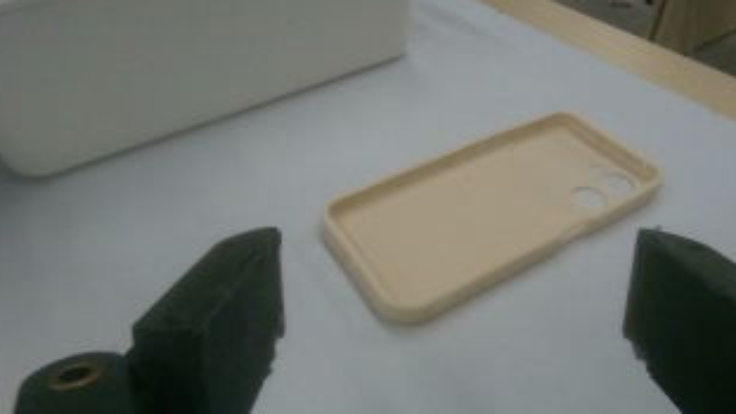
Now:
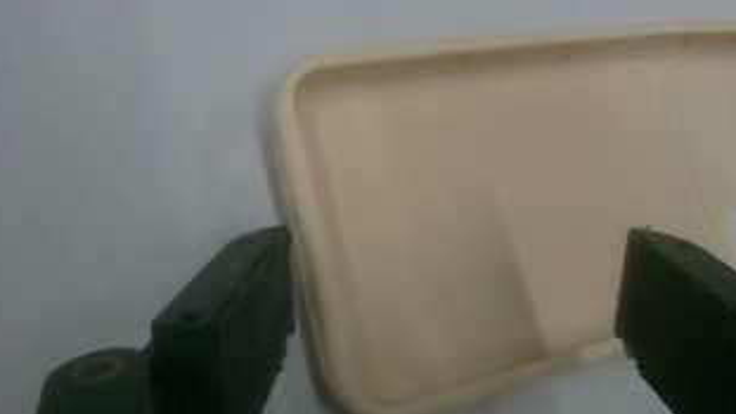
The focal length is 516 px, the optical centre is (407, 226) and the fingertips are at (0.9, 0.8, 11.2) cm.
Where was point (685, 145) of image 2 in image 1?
[532, 176]
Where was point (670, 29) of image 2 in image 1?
[496, 133]
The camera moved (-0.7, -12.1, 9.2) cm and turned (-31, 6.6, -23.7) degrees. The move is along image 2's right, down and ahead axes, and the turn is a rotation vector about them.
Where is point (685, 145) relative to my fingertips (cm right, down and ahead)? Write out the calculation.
Match in image 1: (532, 176)
Lens distortion: small
With the camera's turn undone = (532, 176) rotated by (31, -6.6, 23.7) degrees = (564, -82)
Parallax in y = -82 - 145 = -227 px
Pixels from centre = -82 - 226 = -308 px
Depth = (focal length * move down - pixels from centre * move ahead) / parallax = (516 * (-12.1) - (-308) * 9.2) / (-227) = (-6243.6 - (-2833.6)) / (-227) = -3410 / (-227) = 15.0 cm
Right of the camera = (x - centre x) * depth / focal length = (685 - 407) * 15.0 / 516 = 8.1 cm
Down from the camera = (y - centre y) * depth / focal length = (145 - 226) * 15.0 / 516 = -2.4 cm
Offset = (right, down, depth) - fingertips = (8.1, -2.4, 15.0) - (0.9, 0.8, 11.2) = (7.2, -3.2, 3.8) cm
If I closed now, would that point be between the fingertips? no
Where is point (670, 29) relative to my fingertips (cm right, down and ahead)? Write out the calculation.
Match in image 1: (496, 133)
Lens distortion: small
With the camera's turn undone = (496, 133) rotated by (31, -6.6, 23.7) degrees = (556, -160)
Parallax in y = -160 - 29 = -189 px
Pixels from centre = -160 - 226 = -386 px
Depth = (focal length * move down - pixels from centre * move ahead) / parallax = (516 * (-12.1) - (-386) * 9.2) / (-189) = (-6243.6 - (-3551.2)) / (-189) = -2692.4 / (-189) = 14.2 cm
Right of the camera = (x - centre x) * depth / focal length = (670 - 407) * 14.2 / 516 = 7.2 cm
Down from the camera = (y - centre y) * depth / focal length = (29 - 226) * 14.2 / 516 = -5.4 cm
Offset = (right, down, depth) - fingertips = (7.2, -5.4, 14.2) - (0.9, 0.8, 11.2) = (6.3, -6.2, 3.0) cm
If I closed now, would that point be between the fingertips? no
